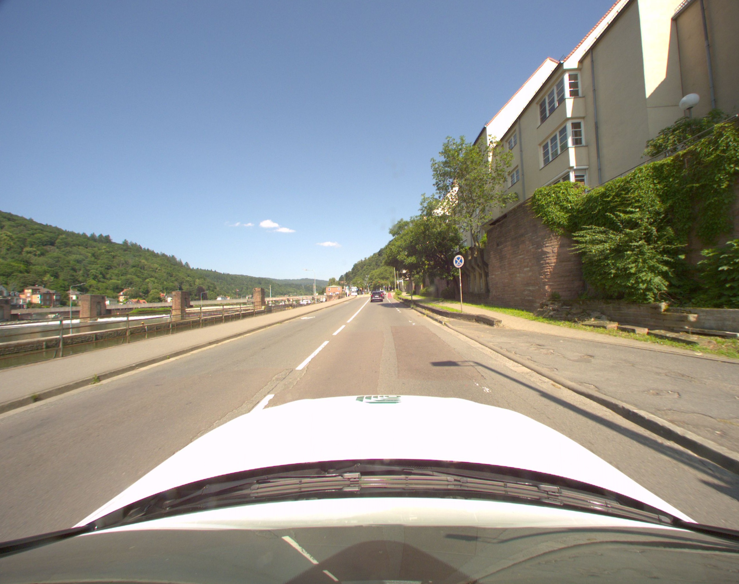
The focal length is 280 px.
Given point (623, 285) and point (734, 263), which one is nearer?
point (734, 263)

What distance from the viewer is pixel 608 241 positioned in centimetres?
882

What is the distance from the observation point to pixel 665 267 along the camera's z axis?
7625 millimetres

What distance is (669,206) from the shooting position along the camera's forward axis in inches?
308

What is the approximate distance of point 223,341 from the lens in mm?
10755

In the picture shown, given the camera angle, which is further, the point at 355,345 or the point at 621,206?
the point at 621,206

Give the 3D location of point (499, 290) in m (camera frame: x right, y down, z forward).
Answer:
(7.78, 0.02, 17.20)

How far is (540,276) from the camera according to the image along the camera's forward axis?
42.1 ft

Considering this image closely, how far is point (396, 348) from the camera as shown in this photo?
288 inches

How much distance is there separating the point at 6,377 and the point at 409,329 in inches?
410

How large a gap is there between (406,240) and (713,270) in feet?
58.2

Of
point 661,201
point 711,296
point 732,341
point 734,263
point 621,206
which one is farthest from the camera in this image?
point 621,206

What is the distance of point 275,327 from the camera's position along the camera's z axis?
14.5 m

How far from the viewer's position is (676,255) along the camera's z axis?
755cm

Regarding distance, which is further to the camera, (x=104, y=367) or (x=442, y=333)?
(x=442, y=333)

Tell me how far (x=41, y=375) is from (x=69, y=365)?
3.11ft

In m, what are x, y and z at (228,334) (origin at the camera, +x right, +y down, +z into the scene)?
(-6.26, 1.84, 11.83)

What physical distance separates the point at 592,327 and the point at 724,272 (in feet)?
9.69

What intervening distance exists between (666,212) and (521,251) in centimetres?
659

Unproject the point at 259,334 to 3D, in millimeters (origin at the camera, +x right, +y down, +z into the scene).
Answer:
(-5015, 1904, 12091)

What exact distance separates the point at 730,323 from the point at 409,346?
7066mm

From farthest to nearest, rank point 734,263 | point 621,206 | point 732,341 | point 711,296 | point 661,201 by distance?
point 621,206, point 661,201, point 711,296, point 734,263, point 732,341

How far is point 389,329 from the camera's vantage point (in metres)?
10.9
